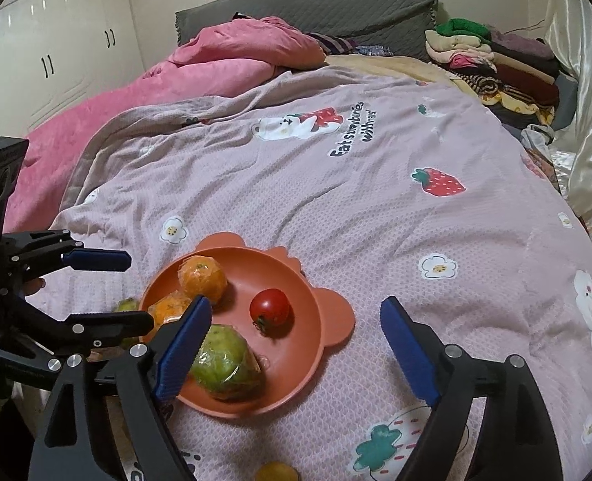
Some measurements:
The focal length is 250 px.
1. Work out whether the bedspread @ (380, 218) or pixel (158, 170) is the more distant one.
Pixel (158, 170)
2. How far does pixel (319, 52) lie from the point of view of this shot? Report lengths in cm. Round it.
80cm
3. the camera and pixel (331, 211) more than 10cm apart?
Yes
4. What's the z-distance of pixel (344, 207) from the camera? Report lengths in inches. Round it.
10in
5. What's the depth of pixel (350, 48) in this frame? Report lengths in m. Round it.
1.22m
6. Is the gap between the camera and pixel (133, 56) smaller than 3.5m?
Yes
